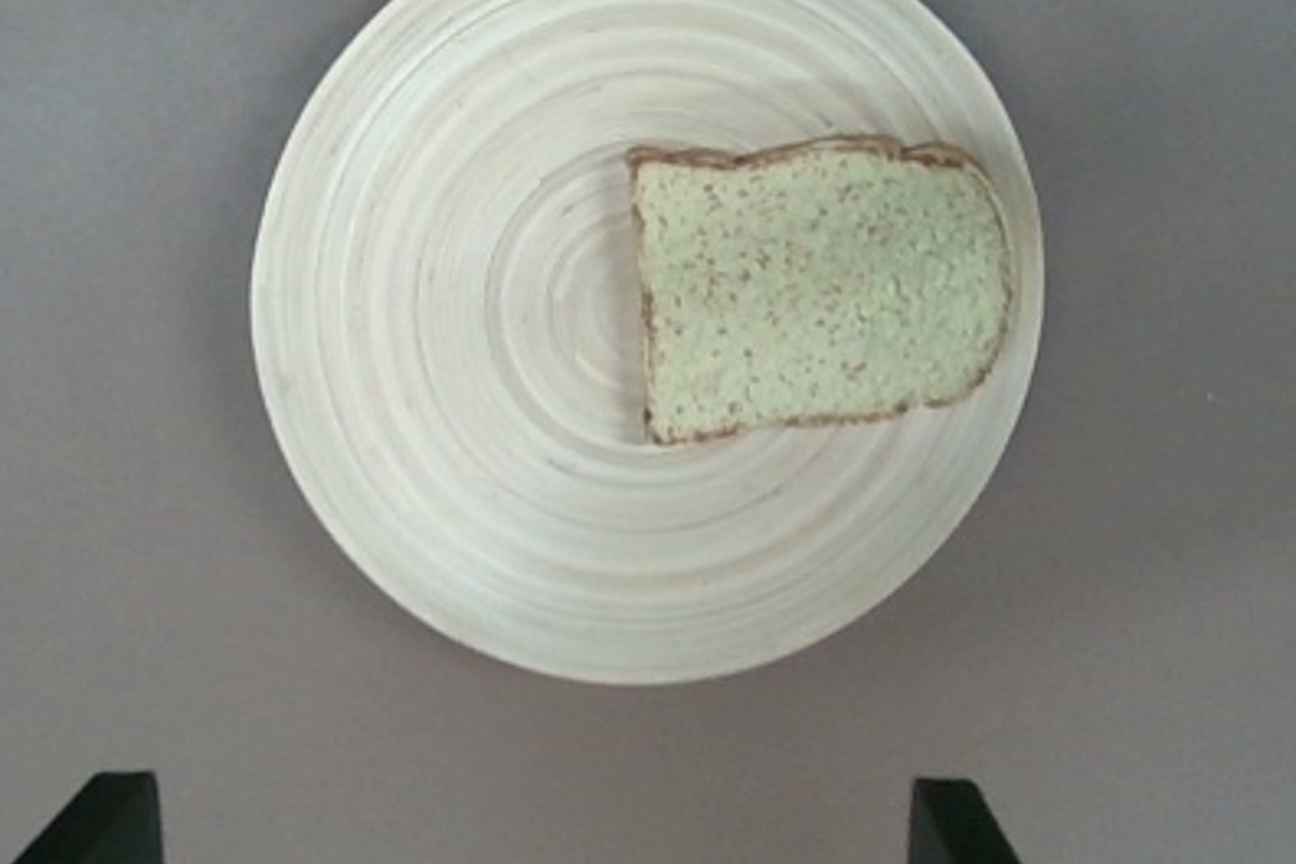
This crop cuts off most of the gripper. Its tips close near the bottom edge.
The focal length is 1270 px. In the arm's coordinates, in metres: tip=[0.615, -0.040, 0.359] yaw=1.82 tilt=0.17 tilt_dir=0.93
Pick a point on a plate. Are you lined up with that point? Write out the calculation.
Plate: at (479, 328)
Where the gripper would land: (495, 342)
Gap right in the picture ~ -0.006 m
Gap up in the picture ~ 0.006 m
Picture right, in the arm's axes = (cos(yaw), sin(yaw)) = (cos(1.82), sin(1.82)) = (-0.247, 0.969)
Picture up, in the arm's axes = (-sin(yaw), cos(yaw)) = (-0.969, -0.247)
Move = gap right * picture right + gap up * picture up = -0.006 * (-0.247, 0.969) + 0.006 * (-0.969, -0.247) = (-0.004, -0.007) m
New position = tip + move = (0.615, -0.040) + (-0.004, -0.007) = (0.611, -0.047) m
Length of the move = sqrt((-0.004)**2 + (-0.007)**2) = 0.008 m
Lined up (within 0.02 m)? 0.008 < 0.02, so yes
